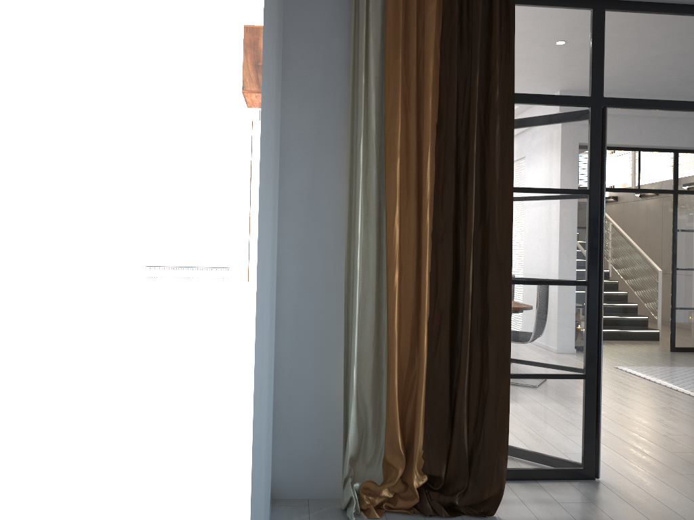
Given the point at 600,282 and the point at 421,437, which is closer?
the point at 421,437

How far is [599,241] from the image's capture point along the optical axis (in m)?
3.37

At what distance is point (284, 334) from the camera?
3012 millimetres

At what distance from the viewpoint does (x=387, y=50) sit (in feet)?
9.82

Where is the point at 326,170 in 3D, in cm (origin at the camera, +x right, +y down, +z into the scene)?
(-10, -37, 304)

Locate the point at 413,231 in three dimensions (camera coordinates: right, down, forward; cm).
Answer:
(33, -6, 298)

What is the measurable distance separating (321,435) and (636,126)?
6616mm

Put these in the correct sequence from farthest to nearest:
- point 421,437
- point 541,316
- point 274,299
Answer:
point 541,316
point 421,437
point 274,299

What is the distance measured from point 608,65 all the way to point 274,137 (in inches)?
83.1

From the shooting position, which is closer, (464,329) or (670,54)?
(464,329)

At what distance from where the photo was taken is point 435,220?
3004mm

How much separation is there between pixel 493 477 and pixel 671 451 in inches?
69.2

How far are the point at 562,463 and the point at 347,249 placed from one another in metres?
1.74

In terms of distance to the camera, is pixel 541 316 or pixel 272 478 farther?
pixel 541 316

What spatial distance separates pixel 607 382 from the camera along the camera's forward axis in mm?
5975

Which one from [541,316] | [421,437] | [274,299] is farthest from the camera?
[541,316]

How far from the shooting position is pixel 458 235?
3018 millimetres

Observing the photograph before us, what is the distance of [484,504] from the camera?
9.52 ft

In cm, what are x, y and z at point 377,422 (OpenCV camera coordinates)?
(15, 89, 300)

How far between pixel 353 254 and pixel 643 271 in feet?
26.2

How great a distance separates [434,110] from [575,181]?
37.9 inches

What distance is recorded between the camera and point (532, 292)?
335cm

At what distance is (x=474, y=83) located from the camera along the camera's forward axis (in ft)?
9.71
